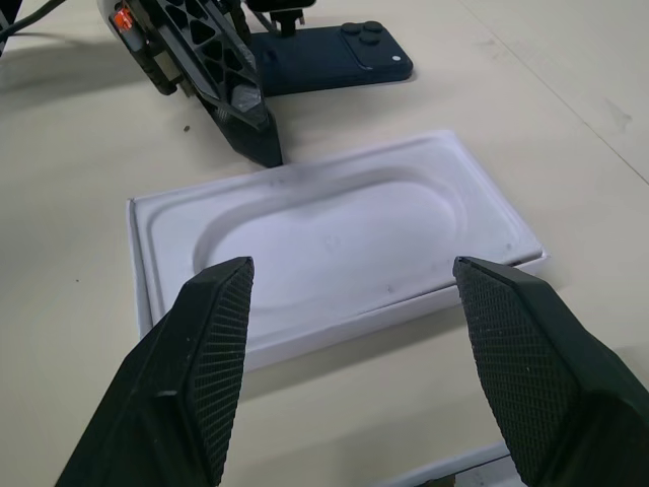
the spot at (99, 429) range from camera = 2 inches
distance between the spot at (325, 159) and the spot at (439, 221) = 3 inches
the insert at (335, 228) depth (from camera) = 8 inches
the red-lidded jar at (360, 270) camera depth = not in this picture
